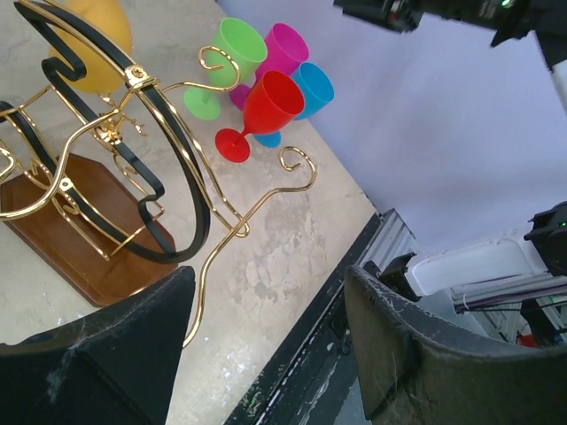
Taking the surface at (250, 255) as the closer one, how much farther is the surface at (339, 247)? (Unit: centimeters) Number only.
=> 14.2
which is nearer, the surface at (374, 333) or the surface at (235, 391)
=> surface at (374, 333)
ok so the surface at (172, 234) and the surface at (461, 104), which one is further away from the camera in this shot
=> surface at (461, 104)
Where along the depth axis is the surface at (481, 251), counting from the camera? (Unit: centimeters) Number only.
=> 47.8
